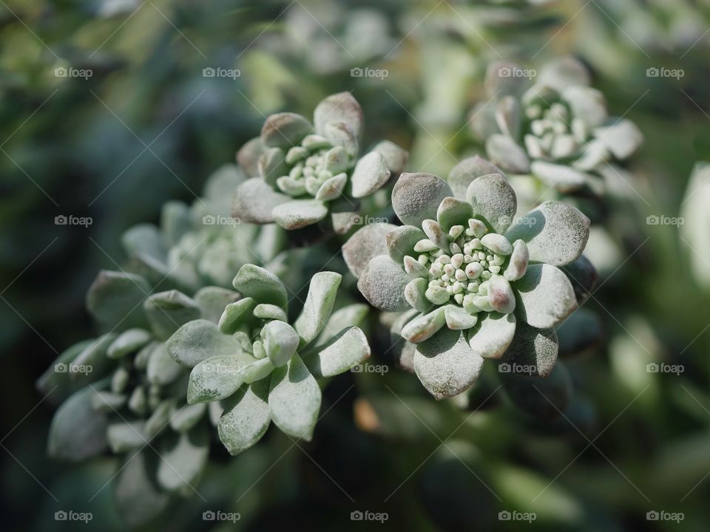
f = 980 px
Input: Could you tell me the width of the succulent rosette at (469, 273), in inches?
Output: 1.4 inches
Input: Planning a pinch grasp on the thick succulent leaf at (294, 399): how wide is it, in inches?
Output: 0.3 inches
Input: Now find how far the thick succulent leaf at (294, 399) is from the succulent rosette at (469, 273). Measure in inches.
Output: 1.4 inches
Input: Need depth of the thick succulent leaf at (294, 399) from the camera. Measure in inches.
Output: 6.5 inches
